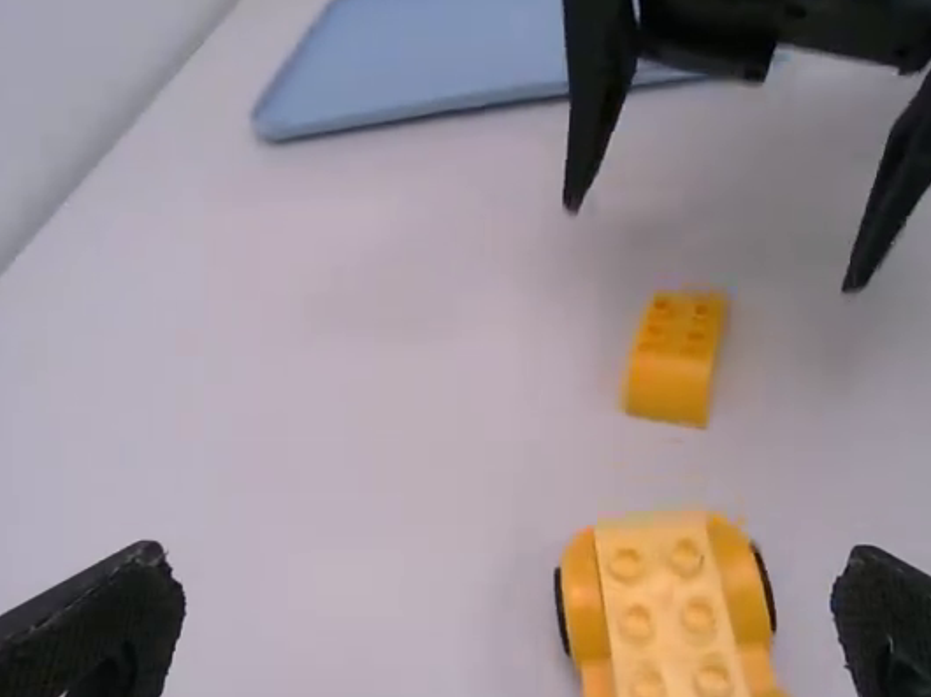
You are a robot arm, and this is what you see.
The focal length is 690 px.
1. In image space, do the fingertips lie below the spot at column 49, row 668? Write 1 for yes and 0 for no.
0
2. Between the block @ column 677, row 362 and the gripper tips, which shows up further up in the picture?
the block @ column 677, row 362
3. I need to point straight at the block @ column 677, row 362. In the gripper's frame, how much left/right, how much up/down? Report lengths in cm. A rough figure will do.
right 7 cm and down 5 cm
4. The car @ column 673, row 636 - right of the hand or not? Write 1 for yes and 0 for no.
1
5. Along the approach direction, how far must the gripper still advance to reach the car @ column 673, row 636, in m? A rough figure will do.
0.05 m
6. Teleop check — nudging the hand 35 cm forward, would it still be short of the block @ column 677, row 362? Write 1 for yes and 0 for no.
0
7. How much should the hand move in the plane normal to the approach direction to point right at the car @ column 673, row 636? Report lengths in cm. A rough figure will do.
right 4 cm and down 7 cm
